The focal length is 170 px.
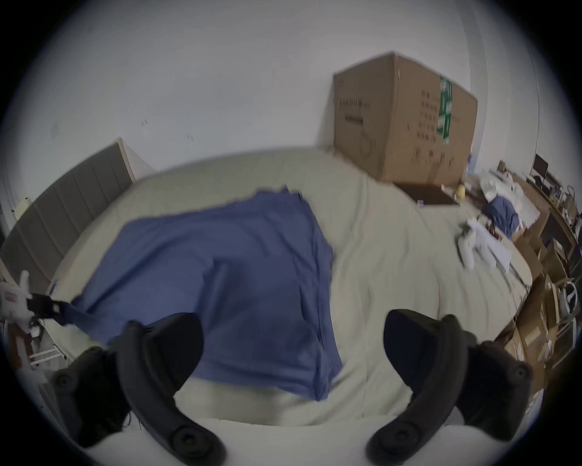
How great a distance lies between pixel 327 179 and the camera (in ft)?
1.91

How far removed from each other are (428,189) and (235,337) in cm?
79.5

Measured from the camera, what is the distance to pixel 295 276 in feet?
0.91

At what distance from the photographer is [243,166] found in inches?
29.53

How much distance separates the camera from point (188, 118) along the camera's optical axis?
795mm

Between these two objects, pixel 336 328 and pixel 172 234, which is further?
pixel 172 234

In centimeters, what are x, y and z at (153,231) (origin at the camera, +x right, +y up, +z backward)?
(-39.8, 0.5, -40.0)

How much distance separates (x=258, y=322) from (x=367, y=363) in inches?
6.35

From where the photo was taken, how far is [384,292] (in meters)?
0.25

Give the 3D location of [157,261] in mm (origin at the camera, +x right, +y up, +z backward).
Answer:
(-304, -64, -316)

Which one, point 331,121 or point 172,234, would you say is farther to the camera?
point 331,121

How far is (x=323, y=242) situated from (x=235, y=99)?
39.41 inches

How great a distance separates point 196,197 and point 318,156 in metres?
0.61

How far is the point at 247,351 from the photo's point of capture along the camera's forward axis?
187mm

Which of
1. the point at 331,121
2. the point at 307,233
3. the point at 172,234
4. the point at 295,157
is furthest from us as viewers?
the point at 331,121

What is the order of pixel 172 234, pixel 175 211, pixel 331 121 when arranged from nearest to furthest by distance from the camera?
pixel 172 234 < pixel 175 211 < pixel 331 121

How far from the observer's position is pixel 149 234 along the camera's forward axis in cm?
39.0

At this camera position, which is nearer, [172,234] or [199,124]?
[172,234]

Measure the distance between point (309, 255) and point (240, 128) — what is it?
96.9 centimetres

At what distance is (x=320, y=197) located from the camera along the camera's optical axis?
48.4cm

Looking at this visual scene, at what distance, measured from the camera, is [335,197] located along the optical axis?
487mm

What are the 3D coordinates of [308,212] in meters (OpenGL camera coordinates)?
(0.041, 0.050, -0.406)

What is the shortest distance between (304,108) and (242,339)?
113.2 cm
